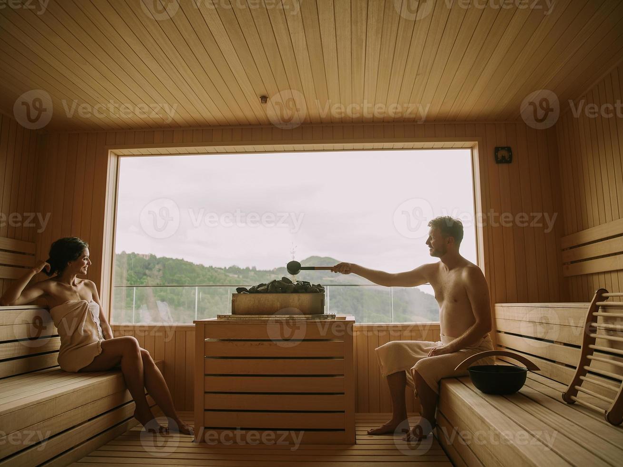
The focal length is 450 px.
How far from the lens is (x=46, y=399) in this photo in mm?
2346

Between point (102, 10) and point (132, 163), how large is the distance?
220 centimetres

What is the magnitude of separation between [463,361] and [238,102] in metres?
2.55

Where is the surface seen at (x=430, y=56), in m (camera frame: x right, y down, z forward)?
(0.79, -1.16, 2.92)

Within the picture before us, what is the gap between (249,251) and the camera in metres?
5.03

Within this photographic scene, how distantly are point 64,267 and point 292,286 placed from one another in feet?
5.70

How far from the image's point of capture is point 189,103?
364cm

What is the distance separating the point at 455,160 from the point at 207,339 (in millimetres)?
2847

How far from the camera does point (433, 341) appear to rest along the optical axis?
3.75m

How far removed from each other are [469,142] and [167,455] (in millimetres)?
3398

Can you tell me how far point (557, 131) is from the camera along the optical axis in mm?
3873

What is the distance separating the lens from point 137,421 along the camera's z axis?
3.34 m

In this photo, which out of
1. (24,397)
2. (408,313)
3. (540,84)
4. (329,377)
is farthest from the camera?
(408,313)

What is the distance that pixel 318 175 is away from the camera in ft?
16.1

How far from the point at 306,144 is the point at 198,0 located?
5.95 ft

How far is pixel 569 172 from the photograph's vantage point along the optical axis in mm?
3678

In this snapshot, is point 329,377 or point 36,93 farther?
point 36,93

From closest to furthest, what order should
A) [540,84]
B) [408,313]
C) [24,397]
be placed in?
[24,397], [540,84], [408,313]

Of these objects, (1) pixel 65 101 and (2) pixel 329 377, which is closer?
(2) pixel 329 377

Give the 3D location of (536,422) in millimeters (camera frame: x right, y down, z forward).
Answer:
(908, 764, 1786)

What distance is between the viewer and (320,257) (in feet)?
16.1

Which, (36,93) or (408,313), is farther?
(408,313)

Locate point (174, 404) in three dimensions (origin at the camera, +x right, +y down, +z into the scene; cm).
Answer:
(-118, 148, 388)
